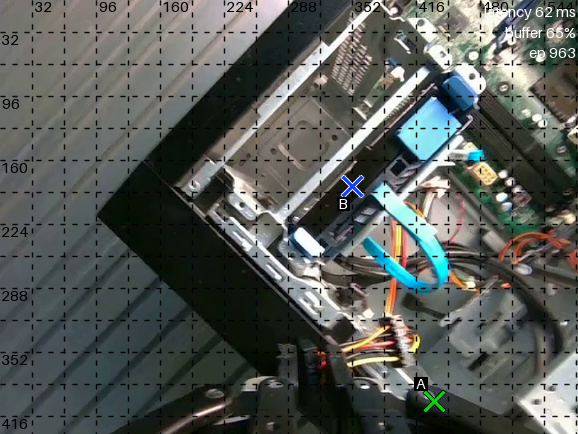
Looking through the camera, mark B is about 18.5 cm away.
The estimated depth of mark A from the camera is 9.9 cm.
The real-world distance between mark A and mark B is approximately 11.0 cm.
